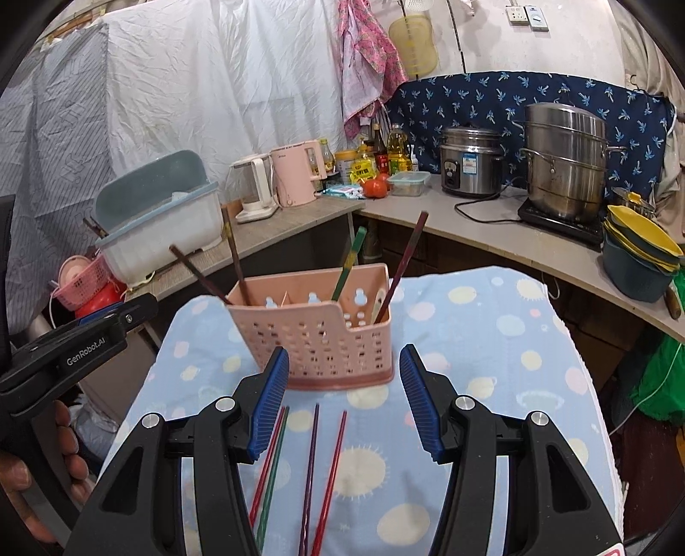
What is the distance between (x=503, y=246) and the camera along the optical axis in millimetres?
542

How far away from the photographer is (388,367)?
32.5 cm

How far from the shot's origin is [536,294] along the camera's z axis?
382 millimetres

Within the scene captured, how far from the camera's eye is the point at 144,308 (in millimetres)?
147

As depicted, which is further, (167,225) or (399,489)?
(167,225)

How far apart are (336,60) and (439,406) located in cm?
142.6

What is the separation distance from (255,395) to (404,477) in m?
0.232

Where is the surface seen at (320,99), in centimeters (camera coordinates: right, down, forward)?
(-11.2, -86.5, 98.9)

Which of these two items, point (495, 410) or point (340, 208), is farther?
point (340, 208)

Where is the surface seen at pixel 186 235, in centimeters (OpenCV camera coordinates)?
(-44.1, -14.5, 63.8)

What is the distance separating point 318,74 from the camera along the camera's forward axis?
924 mm

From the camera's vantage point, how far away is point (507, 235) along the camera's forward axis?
0.589 meters

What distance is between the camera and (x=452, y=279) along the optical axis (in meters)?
0.477

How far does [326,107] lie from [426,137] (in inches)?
20.64

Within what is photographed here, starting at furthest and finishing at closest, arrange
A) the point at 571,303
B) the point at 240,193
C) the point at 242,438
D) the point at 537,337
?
the point at 240,193 > the point at 571,303 > the point at 537,337 > the point at 242,438

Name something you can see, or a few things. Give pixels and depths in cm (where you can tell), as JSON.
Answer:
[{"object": "blue dotted cloth", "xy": [492, 350], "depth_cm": 32.4}, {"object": "pink perforated utensil holder", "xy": [319, 338], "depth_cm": 28.7}, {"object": "green chopstick", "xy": [349, 265], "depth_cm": 23.3}, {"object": "L-shaped counter", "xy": [508, 241], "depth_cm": 55.9}, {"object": "steel pot", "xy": [565, 162]}, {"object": "rice cooker", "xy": [469, 162], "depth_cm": 76.5}]

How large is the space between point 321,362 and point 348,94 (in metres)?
1.257

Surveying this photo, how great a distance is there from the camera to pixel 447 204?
32.58 inches
